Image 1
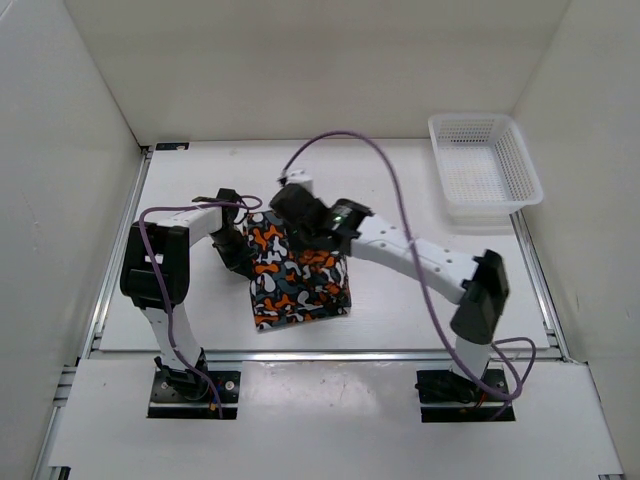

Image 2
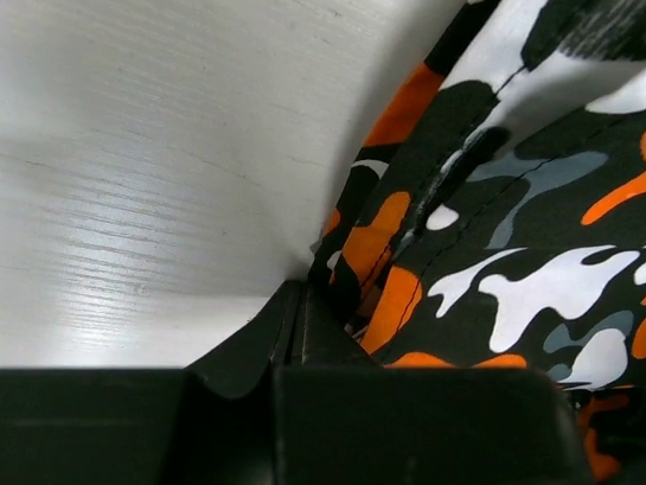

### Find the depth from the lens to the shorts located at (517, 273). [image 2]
The camera is 13.0 centimetres from the shorts located at (517, 273).

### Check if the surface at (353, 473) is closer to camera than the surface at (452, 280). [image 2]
Yes.

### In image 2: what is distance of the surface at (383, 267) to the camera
That's 11.8 centimetres.

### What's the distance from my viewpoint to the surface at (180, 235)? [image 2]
Estimated at 11.6 centimetres.

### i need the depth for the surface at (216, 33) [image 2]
The camera is 7.4 centimetres from the surface at (216, 33).

